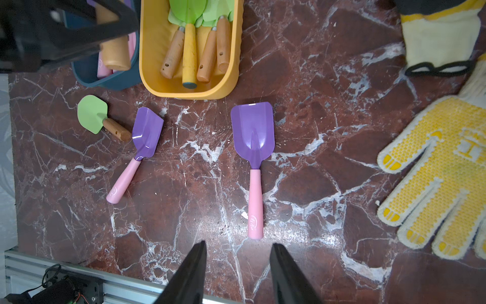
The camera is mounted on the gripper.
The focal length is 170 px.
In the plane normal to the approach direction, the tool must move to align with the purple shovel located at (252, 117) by 0.022 m to the right and 0.011 m up.
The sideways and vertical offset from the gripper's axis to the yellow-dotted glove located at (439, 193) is 0.259 m to the right and 0.054 m down.
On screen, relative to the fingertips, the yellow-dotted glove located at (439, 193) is higher.
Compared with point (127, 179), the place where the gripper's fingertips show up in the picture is lower.
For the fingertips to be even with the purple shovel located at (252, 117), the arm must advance 0.211 m.
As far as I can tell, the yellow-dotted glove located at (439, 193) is 0.219 m from the camera.
